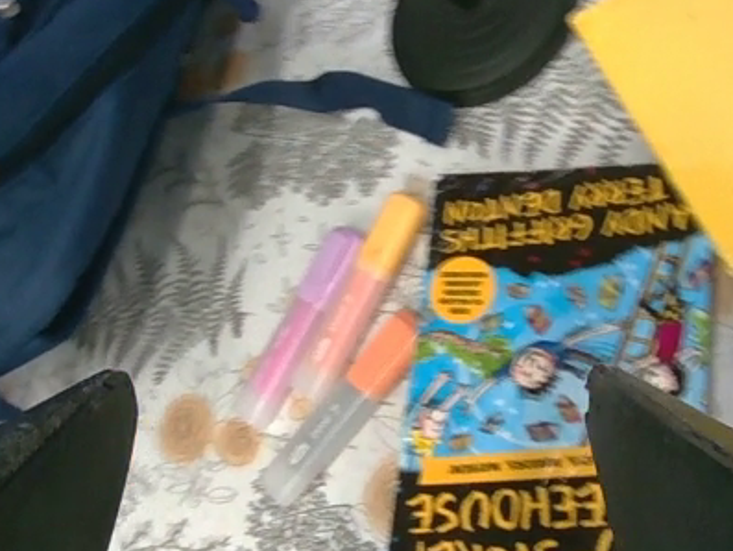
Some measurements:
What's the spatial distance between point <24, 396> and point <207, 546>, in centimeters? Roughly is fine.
19
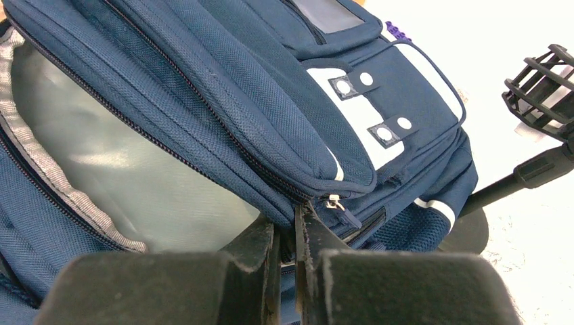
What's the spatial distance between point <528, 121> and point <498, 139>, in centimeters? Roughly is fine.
22
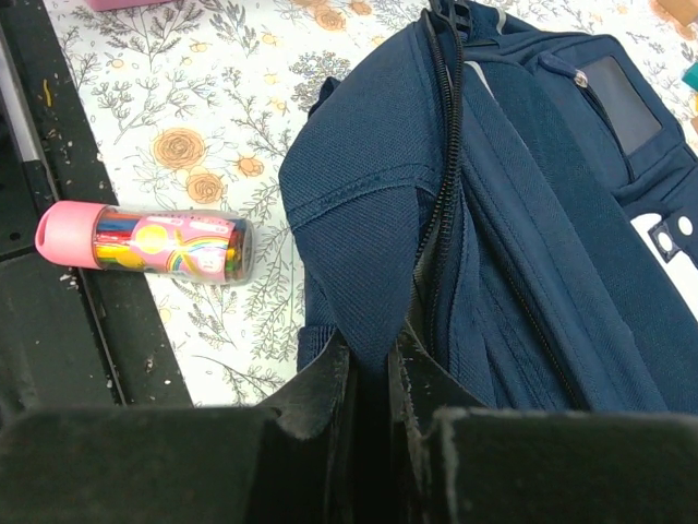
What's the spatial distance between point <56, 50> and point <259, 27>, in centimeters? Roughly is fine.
17
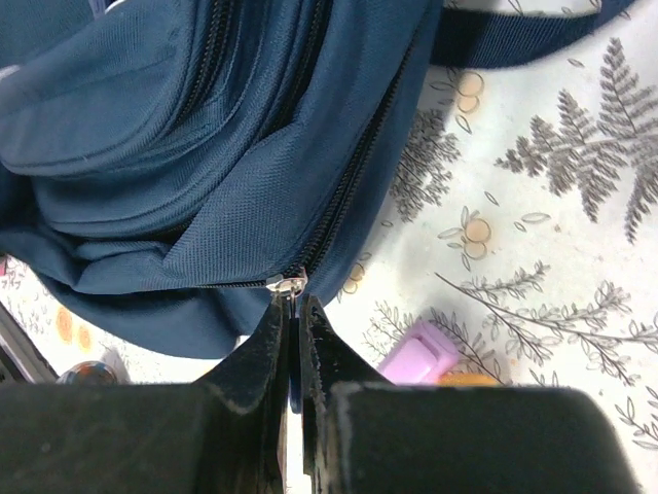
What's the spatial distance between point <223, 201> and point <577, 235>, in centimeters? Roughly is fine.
13
